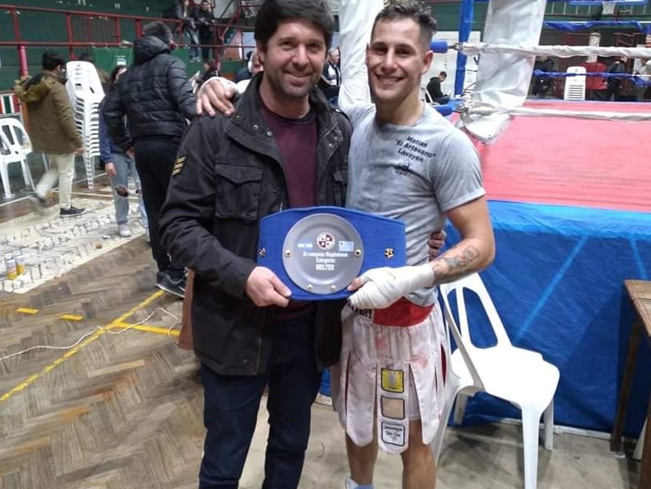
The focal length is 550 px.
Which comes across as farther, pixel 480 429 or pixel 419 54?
pixel 480 429

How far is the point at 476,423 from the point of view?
7.05ft

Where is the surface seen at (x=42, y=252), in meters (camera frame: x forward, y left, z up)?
(3.94, 2.03, -0.06)

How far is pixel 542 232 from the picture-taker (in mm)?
1903

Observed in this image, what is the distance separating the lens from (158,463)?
193 centimetres

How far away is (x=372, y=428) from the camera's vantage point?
1463 mm

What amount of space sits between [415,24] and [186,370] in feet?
6.21

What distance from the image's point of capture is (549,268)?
194 centimetres

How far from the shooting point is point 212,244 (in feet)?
3.96

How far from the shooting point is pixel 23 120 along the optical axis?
17.7 ft

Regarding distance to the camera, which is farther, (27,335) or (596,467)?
(27,335)

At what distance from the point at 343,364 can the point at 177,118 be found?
6.78ft

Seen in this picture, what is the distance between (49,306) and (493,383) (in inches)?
99.6

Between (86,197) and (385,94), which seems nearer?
(385,94)

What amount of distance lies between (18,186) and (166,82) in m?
3.62

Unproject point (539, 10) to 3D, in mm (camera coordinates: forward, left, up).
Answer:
(2215, -856, 938)

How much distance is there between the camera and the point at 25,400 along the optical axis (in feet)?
7.57

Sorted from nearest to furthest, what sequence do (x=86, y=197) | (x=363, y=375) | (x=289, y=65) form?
(x=289, y=65)
(x=363, y=375)
(x=86, y=197)

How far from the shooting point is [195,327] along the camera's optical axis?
52.5 inches

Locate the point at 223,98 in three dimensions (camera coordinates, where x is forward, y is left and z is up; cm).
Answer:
(128, 24, 34)

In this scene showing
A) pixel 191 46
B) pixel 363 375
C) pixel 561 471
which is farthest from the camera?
pixel 191 46

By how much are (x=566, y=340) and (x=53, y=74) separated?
444cm

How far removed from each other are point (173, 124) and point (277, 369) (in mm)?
2002
